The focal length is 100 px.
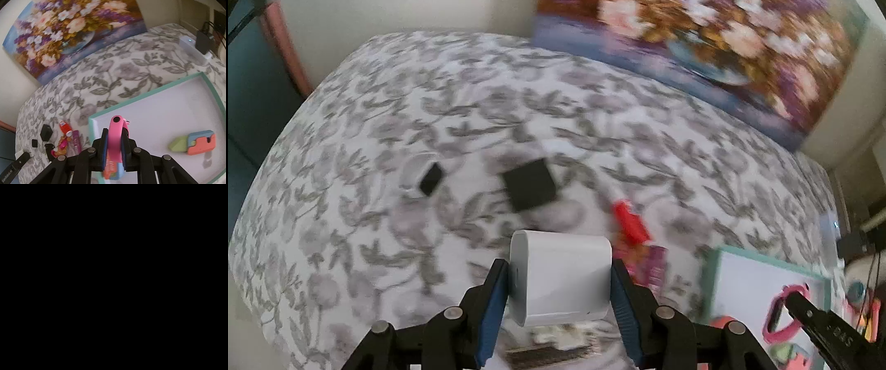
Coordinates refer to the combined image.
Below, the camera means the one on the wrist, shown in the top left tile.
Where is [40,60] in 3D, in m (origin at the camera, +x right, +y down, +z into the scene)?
(-0.341, -0.163, 0.356)

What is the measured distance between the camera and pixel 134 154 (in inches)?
2.54

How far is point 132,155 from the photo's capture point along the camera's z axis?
0.066m

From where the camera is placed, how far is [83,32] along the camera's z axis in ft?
1.054

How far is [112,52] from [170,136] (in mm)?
317

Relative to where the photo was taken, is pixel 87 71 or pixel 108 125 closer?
pixel 108 125

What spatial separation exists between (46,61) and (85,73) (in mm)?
228

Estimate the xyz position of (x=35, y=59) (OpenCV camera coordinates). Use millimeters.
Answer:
(-365, -172, 342)

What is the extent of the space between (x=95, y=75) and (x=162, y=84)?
0.199 metres

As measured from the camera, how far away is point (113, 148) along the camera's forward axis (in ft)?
0.293

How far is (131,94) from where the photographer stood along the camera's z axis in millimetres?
232

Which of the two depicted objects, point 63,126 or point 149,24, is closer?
point 63,126

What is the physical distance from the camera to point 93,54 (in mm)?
382

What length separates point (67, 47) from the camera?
1.152ft

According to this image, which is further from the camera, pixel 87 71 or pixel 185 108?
pixel 87 71

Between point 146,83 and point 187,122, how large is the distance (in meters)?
0.130

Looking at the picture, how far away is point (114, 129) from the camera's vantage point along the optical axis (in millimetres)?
98
